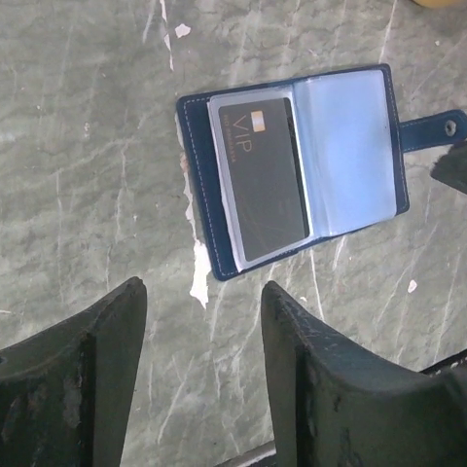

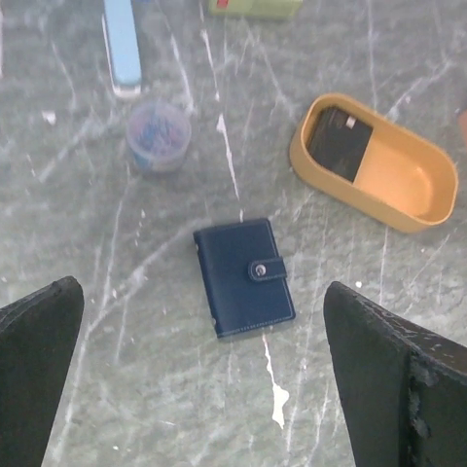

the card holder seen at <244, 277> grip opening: 8 cm
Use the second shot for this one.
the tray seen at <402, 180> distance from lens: 50 cm
